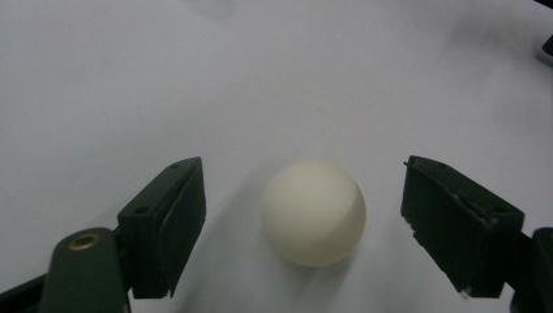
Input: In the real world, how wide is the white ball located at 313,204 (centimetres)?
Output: Approximately 3.6 centimetres
